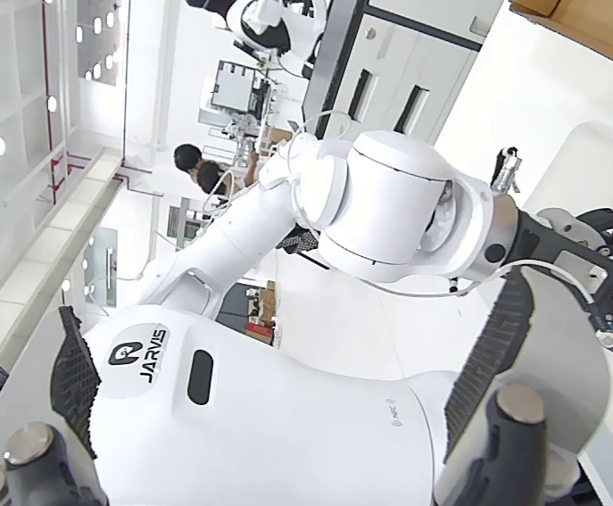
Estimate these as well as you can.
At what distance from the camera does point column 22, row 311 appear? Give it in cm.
~453.9 cm
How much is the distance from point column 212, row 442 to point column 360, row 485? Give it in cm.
~15.7 cm
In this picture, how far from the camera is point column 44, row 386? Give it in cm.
~8.9 cm
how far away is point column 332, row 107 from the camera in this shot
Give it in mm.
~1047 mm
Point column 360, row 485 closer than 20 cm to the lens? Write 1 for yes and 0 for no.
0
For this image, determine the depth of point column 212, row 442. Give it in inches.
~14.9 in
